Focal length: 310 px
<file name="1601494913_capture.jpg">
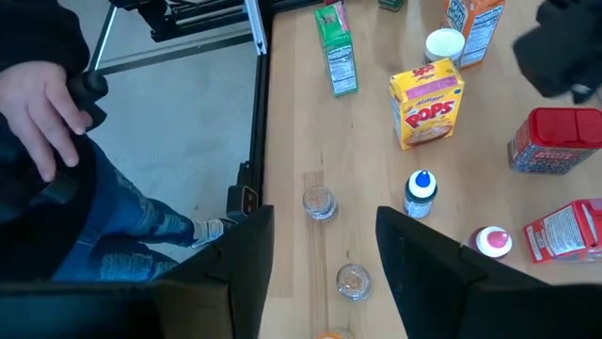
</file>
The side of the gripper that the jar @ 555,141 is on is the right.
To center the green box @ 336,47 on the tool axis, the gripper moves 3.9 cm to the right and 6.3 cm up.
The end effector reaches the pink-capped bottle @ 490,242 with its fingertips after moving 17.0 cm to the right, 11.1 cm down and 14.8 cm forward.
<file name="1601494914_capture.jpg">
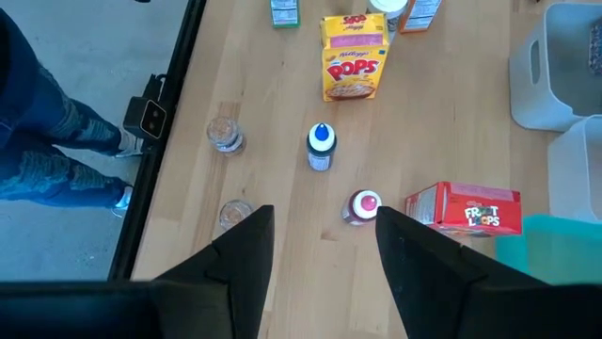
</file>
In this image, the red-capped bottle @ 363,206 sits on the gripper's right.
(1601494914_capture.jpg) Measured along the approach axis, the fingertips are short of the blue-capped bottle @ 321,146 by 21.7 cm.
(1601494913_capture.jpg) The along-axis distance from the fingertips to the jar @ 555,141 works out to 21.5 cm.
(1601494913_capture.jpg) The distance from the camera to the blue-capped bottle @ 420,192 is 32.5 cm.
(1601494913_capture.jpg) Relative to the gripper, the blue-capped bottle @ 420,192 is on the right.
